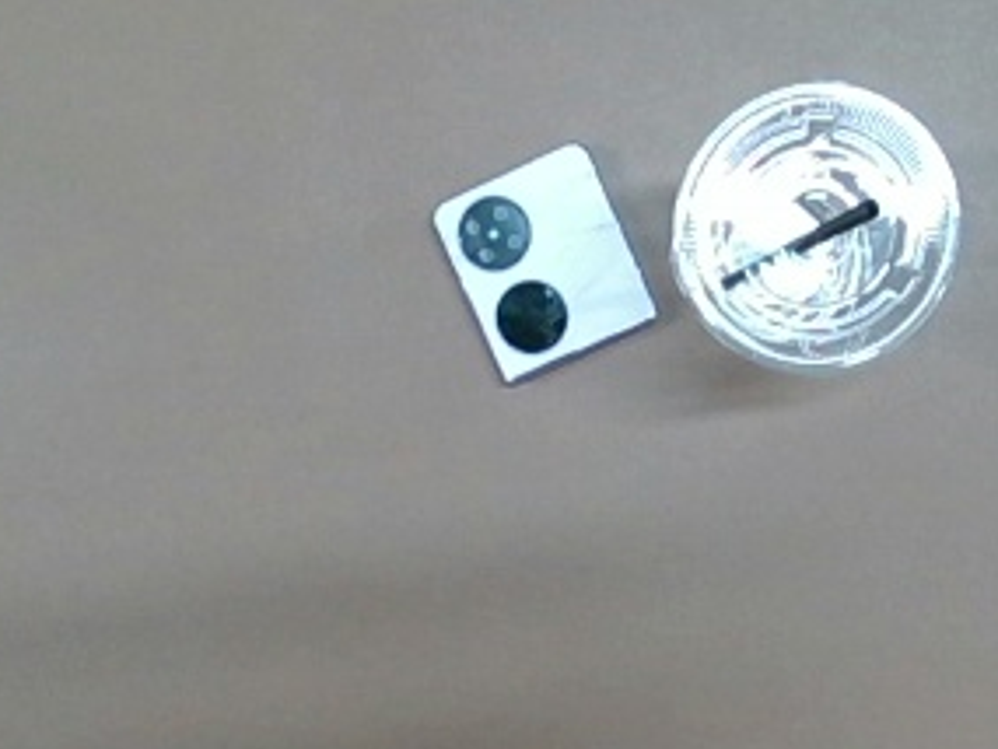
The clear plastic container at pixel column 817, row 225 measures 97 mm across.
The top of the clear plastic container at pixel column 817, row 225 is 155 mm above the table.
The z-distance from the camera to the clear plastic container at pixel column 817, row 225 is 462 mm.
